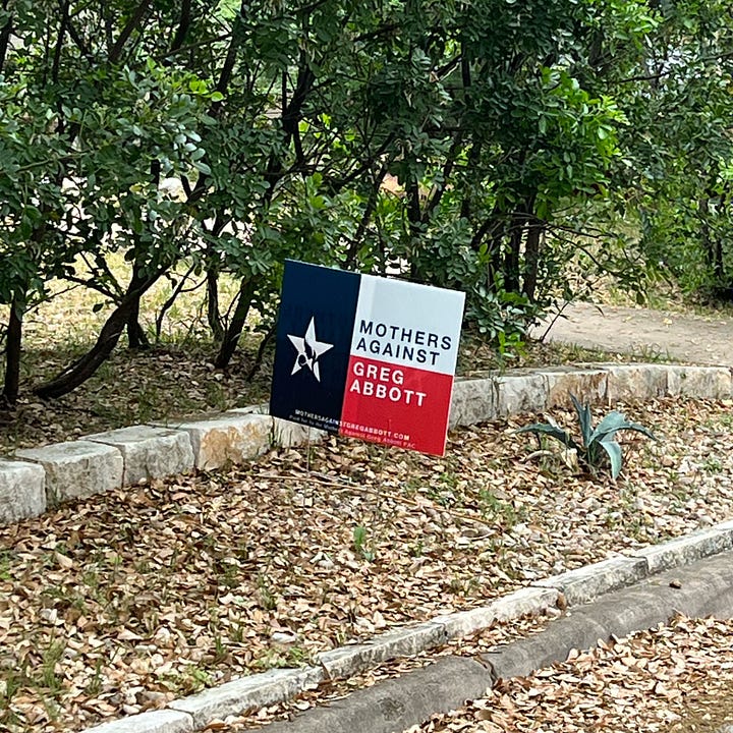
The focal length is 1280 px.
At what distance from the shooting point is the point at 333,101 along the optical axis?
609 centimetres

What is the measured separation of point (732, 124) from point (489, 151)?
1817mm

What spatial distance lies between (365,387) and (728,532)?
93.4 inches

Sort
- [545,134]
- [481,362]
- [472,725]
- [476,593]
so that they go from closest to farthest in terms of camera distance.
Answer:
[472,725] < [476,593] < [545,134] < [481,362]

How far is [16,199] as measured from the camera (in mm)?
4395

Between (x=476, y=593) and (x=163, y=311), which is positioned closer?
(x=476, y=593)

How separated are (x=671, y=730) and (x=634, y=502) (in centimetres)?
220

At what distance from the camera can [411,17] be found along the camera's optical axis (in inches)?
230

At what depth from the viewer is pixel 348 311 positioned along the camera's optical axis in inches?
202

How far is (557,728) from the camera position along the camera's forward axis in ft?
14.4

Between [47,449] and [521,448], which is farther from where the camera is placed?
[521,448]

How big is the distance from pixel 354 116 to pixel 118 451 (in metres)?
2.06

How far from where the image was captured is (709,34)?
7930 mm

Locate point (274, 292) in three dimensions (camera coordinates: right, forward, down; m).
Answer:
(-0.46, 6.34, -0.37)

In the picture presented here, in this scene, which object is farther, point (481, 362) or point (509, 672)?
point (481, 362)

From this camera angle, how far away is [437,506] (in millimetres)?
5973

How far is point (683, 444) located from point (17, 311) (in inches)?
169

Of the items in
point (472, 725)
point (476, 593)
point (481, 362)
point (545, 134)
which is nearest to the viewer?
point (472, 725)

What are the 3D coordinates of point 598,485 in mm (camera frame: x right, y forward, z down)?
(1226, 6758, 628)

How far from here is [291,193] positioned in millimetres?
6113

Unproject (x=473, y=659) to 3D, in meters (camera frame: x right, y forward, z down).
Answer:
(0.39, 4.62, 1.06)

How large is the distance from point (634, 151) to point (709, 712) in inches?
145

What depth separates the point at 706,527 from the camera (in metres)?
6.52
